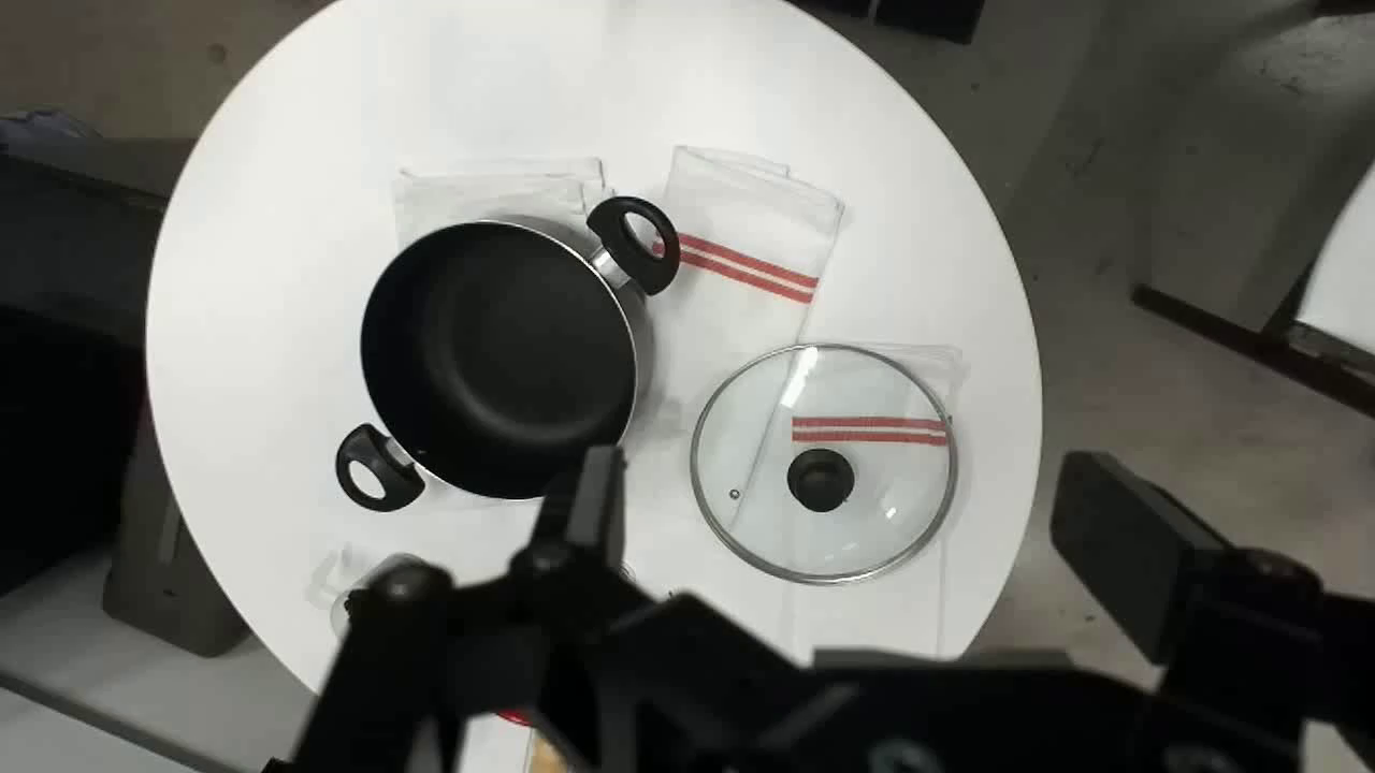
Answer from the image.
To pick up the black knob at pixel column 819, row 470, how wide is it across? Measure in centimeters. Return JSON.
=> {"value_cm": 5.6}
